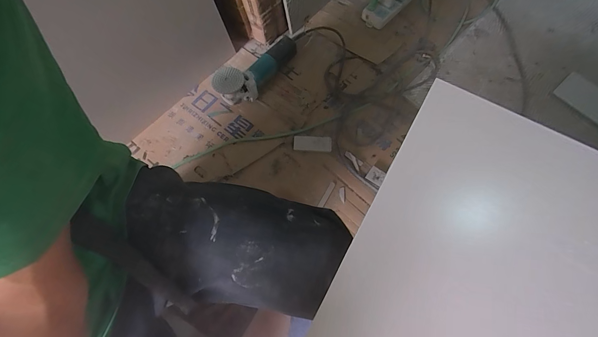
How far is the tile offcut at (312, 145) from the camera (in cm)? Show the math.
Endpoints: (293, 143), (332, 144)
Physical size: about 9.9 cm
Size in pixels = sqrt((332 - 293)^2 + (144 - 143)^2) = 39 px
Focal length: about 280 px
Depth = focal length * physical size / size in pixels = 280 * 9.9 / 39 = 71.1 cm
